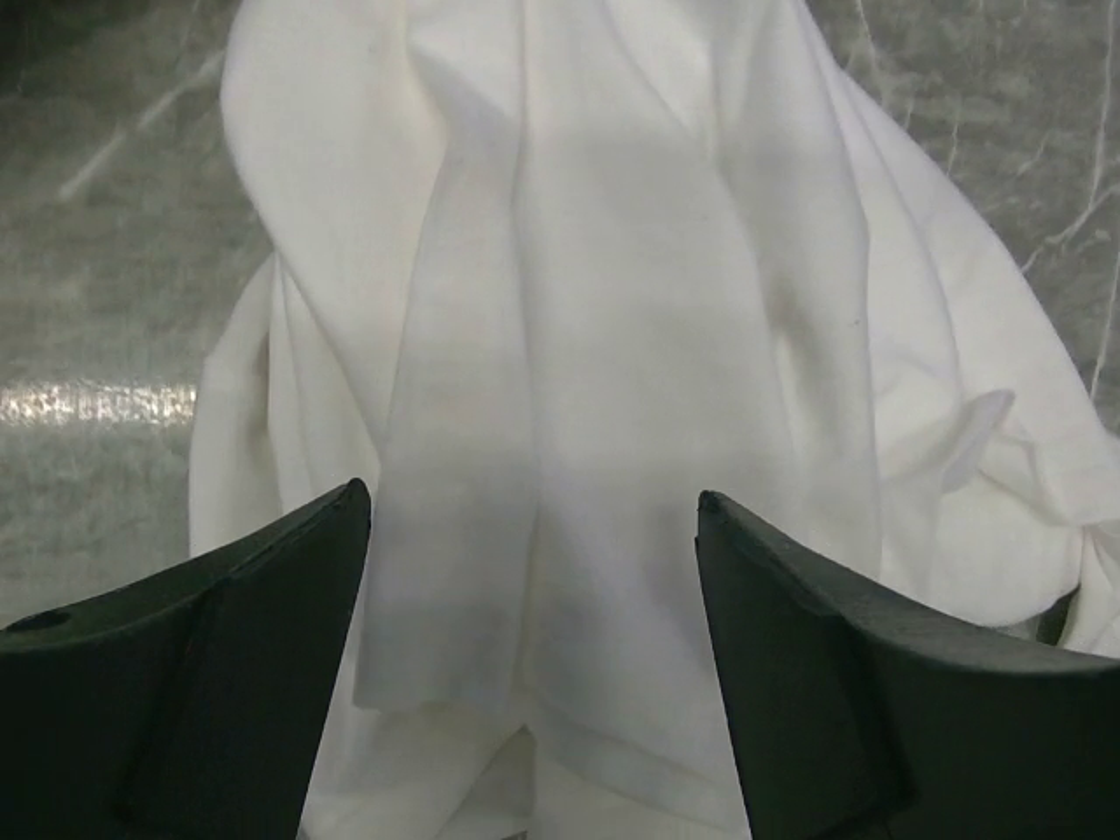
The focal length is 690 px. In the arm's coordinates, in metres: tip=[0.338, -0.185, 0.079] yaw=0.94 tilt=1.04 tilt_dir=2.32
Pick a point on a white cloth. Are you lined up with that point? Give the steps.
White cloth: pixel (613, 261)
Spot straight below the gripper: (513, 506)
Gap right in the picture ~ 0.026 m
Gap up in the picture ~ 0.063 m
Picture right, in the arm's axes = (cos(yaw), sin(yaw)) = (cos(0.94), sin(0.94)) = (0.590, 0.808)
Picture up, in the arm's axes = (-sin(yaw), cos(yaw)) = (-0.808, 0.590)
Move = gap right * picture right + gap up * picture up = 0.026 * (0.590, 0.808) + 0.063 * (-0.808, 0.590) = (-0.036, 0.058) m
Goal = tip + move = (0.338, -0.185) + (-0.036, 0.058) = (0.302, -0.127) m
Length of the move = sqrt((-0.036)**2 + 0.058**2) = 0.068 m
Lined up (within 0.02 m)? 0.068 >= 0.02, so no
